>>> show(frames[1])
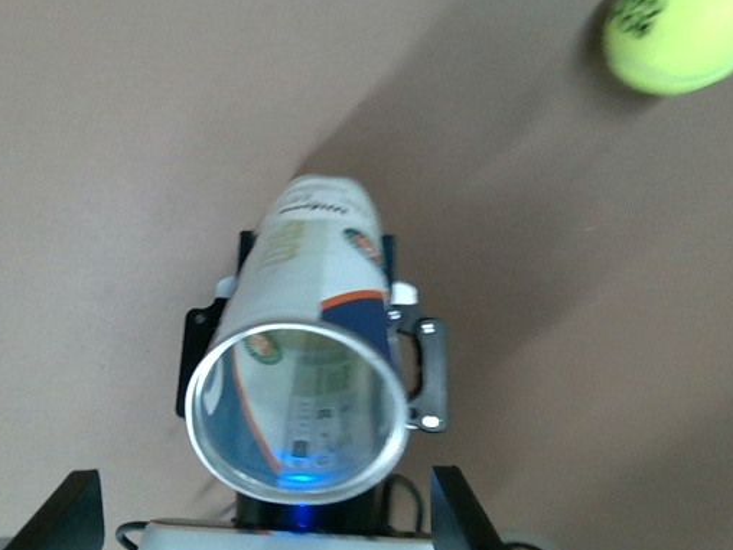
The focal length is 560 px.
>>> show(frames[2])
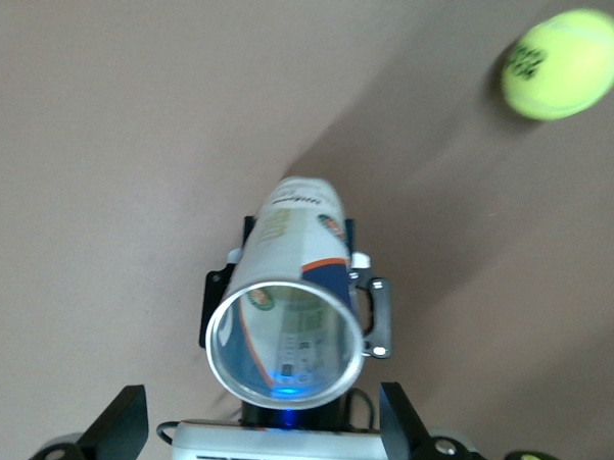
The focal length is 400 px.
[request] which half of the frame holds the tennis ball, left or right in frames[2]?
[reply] right
